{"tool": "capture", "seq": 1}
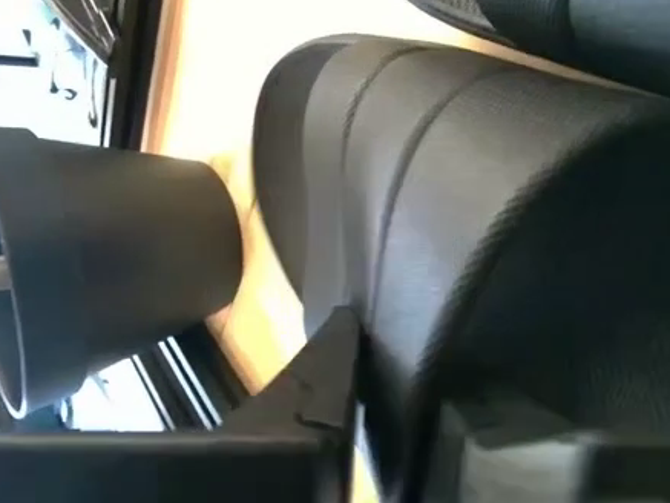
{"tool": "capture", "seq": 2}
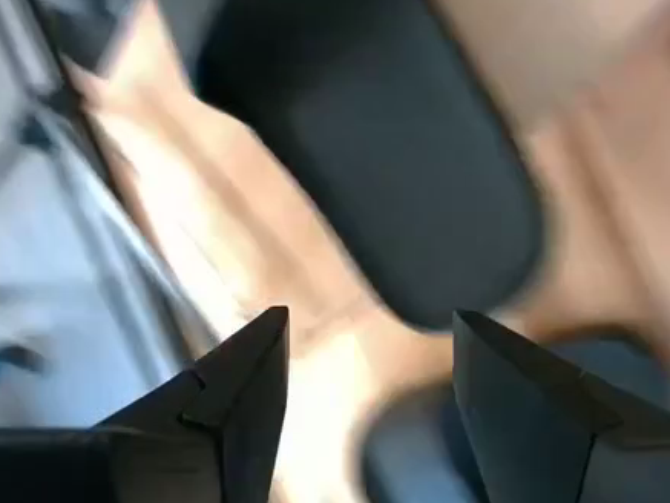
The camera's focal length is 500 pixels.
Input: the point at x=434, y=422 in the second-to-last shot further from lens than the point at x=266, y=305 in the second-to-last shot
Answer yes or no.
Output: no
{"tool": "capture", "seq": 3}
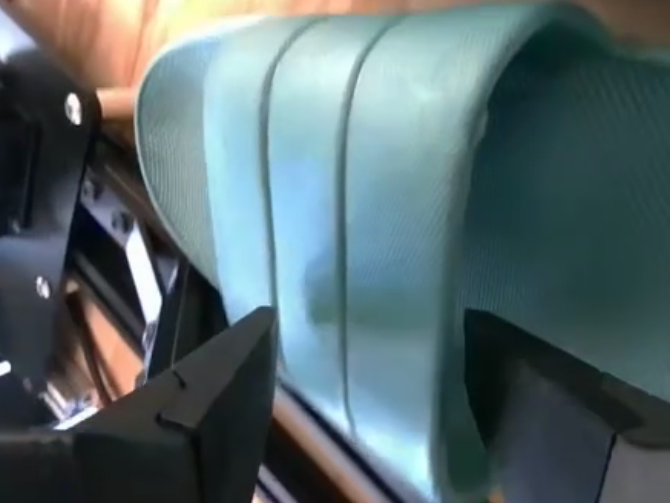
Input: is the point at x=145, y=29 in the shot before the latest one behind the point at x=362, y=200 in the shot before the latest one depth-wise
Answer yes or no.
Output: yes
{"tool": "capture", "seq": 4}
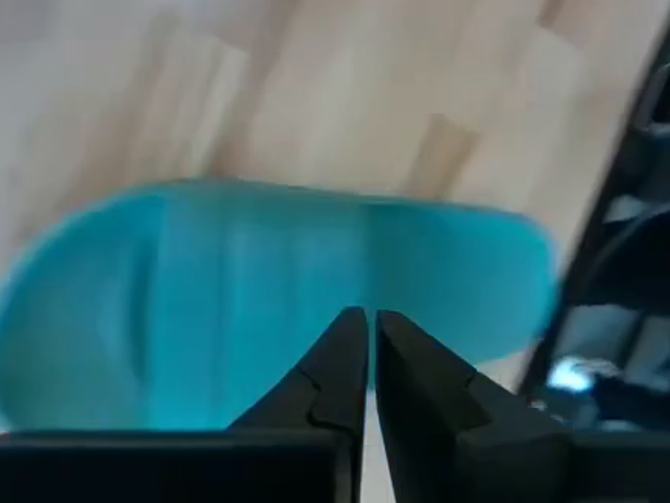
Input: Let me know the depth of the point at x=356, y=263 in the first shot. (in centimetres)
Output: 10.1
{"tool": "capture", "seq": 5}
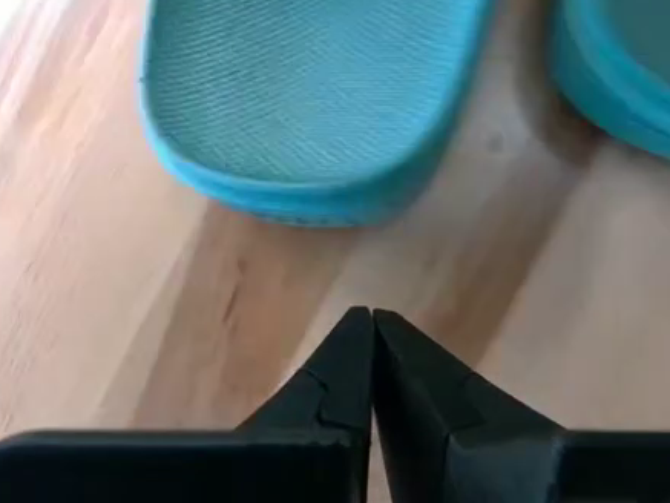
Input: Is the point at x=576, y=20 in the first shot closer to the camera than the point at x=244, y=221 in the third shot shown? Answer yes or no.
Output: yes
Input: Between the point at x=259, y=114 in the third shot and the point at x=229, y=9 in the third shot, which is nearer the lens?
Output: point at x=259, y=114 in the third shot
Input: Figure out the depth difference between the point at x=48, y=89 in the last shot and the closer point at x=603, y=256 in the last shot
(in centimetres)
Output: 2.4
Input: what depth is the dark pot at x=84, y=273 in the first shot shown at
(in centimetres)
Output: 15.8
